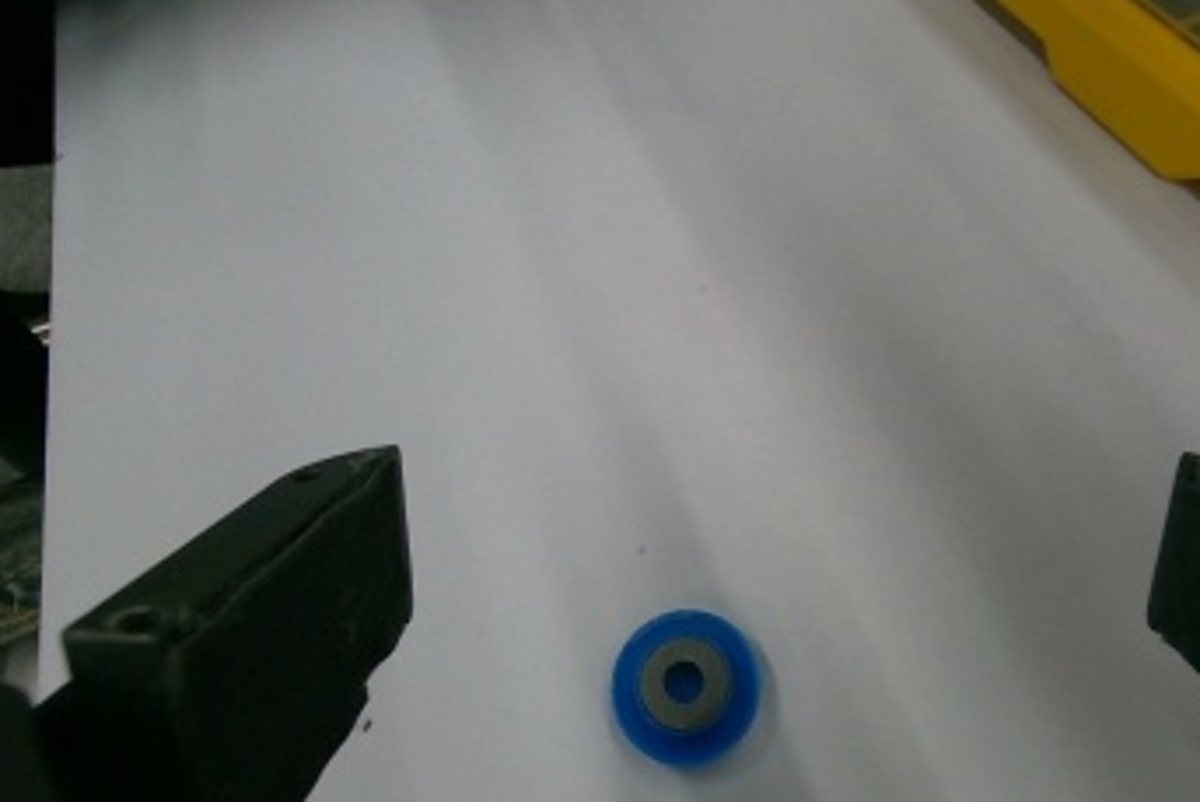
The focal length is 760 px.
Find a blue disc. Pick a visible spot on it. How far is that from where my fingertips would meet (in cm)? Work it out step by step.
Where the fingertips would meet: at (762, 457), depth ≈ 11.2 cm
Blue disc: at (683, 681), depth ≈ 15.3 cm
Forward = object depth − fingertip depth = 15.3 − 11.2 = 4.1 cm
Right of the fingertips ≈ -1.2 cm
Down from the fingertips ≈ 4.8 cm
Distance = √(forward² + right² + down²) = √(4.1² + (-1.2)² + 4.8²) = 6.4 cm
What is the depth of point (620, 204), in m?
0.22
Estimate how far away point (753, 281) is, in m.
0.20
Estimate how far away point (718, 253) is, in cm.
20.8
